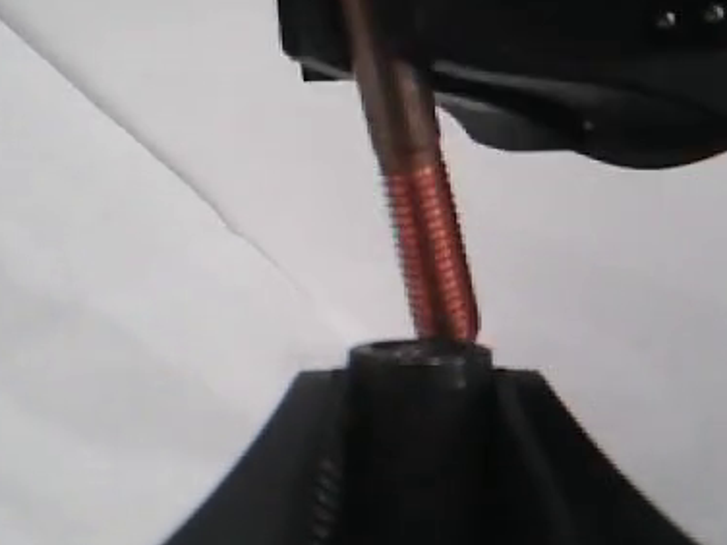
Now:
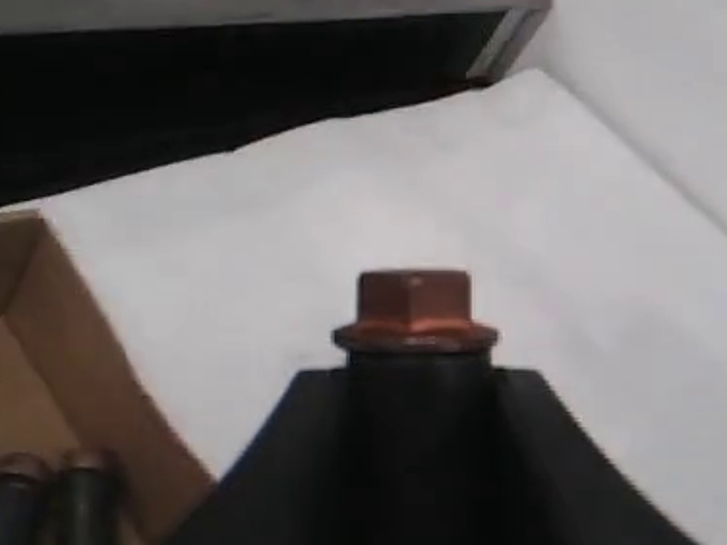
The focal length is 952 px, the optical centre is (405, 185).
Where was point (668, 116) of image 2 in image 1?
[76, 24]
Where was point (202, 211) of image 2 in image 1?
out of view
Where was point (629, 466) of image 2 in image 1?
out of view
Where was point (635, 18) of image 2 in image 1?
out of view
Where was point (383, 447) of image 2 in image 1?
moved
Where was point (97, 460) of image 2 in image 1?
out of view
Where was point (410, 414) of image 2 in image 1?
moved
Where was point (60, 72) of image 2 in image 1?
out of view
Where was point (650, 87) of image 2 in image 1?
out of view
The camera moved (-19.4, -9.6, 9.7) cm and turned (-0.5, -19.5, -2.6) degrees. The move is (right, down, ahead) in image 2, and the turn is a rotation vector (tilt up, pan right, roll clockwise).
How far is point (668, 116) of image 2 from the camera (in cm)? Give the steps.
Match in image 1: (76, 24)
Lens distortion: small
Without the rotation = (76, 24) rotated by (0.5, 19.5, 2.6) degrees = (419, 17)
Disparity in x = 419 − 668 = -249 px
Pixels from centre = 419 − 405 = 14 px
Depth = (focal length × move right − pixels from centre × move ahead) / disparity = (952 × (-19.4) − 14 × 9.7) / (-249) = (-18468.8 − 135.8) / (-249) = -18604.6 / (-249) = 74.7 cm
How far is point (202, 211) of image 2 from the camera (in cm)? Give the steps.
Match in image 1: out of view, so can't triangulate
Depth ≈ 45.5 cm
